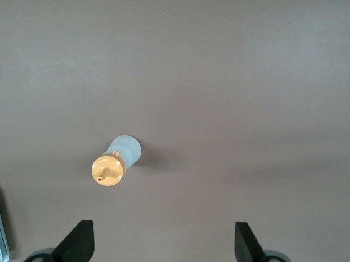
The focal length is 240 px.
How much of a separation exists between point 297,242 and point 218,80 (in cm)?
44.8

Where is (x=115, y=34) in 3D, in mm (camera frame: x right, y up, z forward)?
(-124, 203, 517)

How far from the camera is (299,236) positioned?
0.578 meters

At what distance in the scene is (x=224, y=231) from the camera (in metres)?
0.583

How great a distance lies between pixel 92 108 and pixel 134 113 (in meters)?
0.093

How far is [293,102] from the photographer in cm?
52.5

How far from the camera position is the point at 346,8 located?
491 mm

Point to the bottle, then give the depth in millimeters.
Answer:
(115, 161), 399 millimeters

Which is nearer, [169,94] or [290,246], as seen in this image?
[169,94]

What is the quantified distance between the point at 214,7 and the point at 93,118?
0.351 m

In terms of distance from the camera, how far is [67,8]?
0.513 m

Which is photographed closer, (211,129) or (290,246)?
(211,129)

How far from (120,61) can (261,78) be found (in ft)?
1.008

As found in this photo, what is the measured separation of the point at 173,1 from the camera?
502mm

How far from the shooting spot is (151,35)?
20.25 inches

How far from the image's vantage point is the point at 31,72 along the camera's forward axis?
0.538 metres

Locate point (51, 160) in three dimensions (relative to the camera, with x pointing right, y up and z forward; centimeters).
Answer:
(-29.0, -6.9, 57.0)

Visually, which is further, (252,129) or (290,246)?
(290,246)
